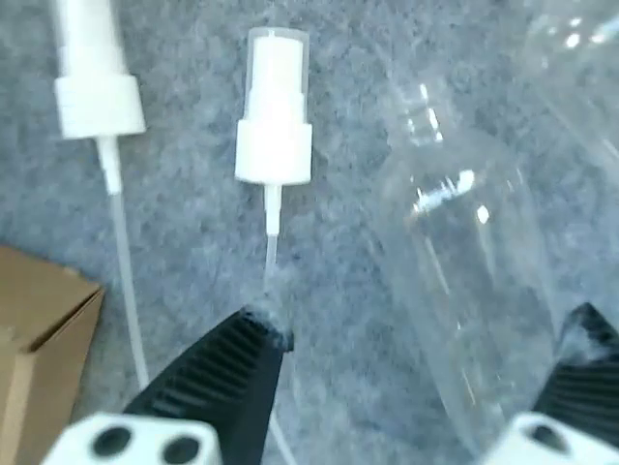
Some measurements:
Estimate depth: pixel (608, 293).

0.145m

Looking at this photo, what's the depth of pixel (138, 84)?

0.138m

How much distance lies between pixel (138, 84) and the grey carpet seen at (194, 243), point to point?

0.054m

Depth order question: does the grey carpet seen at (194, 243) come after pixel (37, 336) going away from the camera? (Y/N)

Y

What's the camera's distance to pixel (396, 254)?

0.148m

